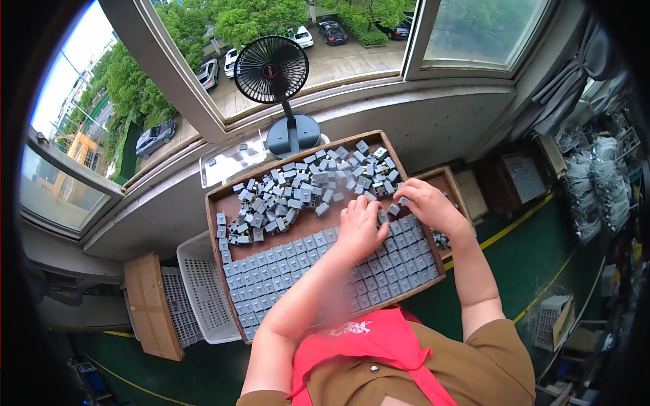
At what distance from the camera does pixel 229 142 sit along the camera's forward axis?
60.5 cm

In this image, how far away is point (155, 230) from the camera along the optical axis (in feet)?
2.691

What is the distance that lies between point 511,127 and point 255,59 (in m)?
1.499

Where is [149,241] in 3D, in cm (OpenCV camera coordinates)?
(-104.4, 19.5, 78.7)

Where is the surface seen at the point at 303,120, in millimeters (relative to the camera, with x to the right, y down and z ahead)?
(-106, -262, 600)

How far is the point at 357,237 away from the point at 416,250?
0.524 ft

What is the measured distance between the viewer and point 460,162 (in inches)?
64.33

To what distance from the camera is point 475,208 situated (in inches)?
56.85

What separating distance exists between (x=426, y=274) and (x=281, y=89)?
0.583 meters

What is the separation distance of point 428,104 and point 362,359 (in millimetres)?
842

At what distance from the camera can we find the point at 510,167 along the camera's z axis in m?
1.214

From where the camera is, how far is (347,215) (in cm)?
41.3

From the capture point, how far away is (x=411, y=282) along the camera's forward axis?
16.23 inches

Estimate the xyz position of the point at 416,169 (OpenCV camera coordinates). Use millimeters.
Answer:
(521, -246, 1310)

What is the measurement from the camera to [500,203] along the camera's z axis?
53.15 inches

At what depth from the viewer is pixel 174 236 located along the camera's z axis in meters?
1.010
